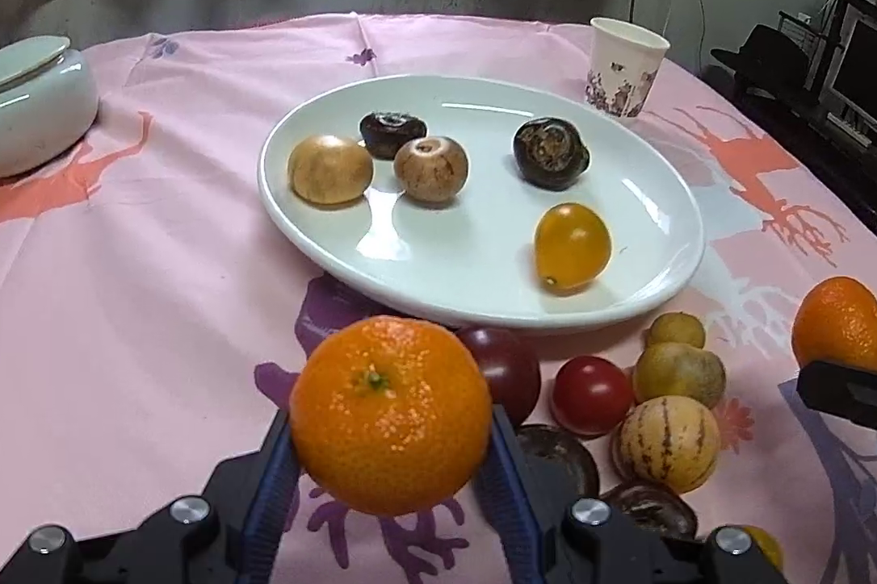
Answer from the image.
grip width for the orange mandarin ... 43 mm
farther object (the striped pale melon-like fruit | the pink tablecloth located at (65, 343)) ... the pink tablecloth
closest between the orange mandarin and the yellow tomato ... the orange mandarin
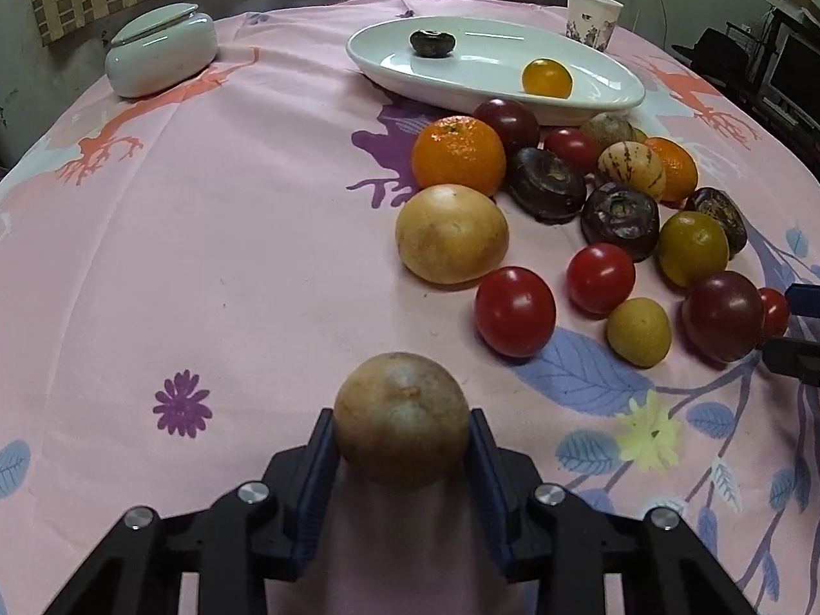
grip width for the tan round fruit ... 36 mm
farther object (the tan round fruit | the lidded pale ceramic jar) ... the lidded pale ceramic jar
